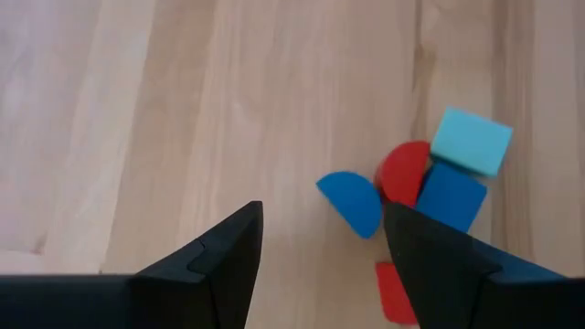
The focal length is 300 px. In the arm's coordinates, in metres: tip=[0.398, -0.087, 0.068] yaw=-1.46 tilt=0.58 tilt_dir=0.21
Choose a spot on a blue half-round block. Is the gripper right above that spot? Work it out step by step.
Blue half-round block: at (348, 190)
Where the gripper would land: (320, 226)
Gap right in the image ≈ 0.014 m
Gap up in the image ≈ 0.017 m
Image right, in the arm's axes = (cos(yaw), sin(yaw)) = (cos(-1.46), sin(-1.46)) = (0.111, -0.994)
Image up, in the arm's axes = (-sin(yaw), cos(yaw)) = (0.994, 0.111)
Move = gap right * image right + gap up * image up = 0.014 * (0.111, -0.994) + 0.017 * (0.994, 0.111) = (0.018, -0.012) m
New position = tip + move = (0.398, -0.087) + (0.018, -0.012) = (0.416, -0.099) m
Distance to move = sqrt(0.018^2 + (-0.012)^2) = 0.022 m
Lined up (within 0.02 m)? 0.022 >= 0.02, so no
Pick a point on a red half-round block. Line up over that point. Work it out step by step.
Red half-round block: at (400, 169)
Where the gripper would land: (320, 226)
Gap right in the image ≈ 0.040 m
Gap up in the image ≈ 0.027 m
Image right, in the arm's axes = (cos(yaw), sin(yaw)) = (cos(-1.46), sin(-1.46)) = (0.111, -0.994)
Image up, in the arm's axes = (-sin(yaw), cos(yaw)) = (0.994, 0.111)
Move = gap right * image right + gap up * image up = 0.040 * (0.111, -0.994) + 0.027 * (0.994, 0.111) = (0.031, -0.037) m
New position = tip + move = (0.398, -0.087) + (0.031, -0.037) = (0.429, -0.124) m
Distance to move = sqrt(0.031^2 + (-0.037)^2) = 0.048 m
Lined up before the move (within 0.02 m)? 0.048 >= 0.02, so no
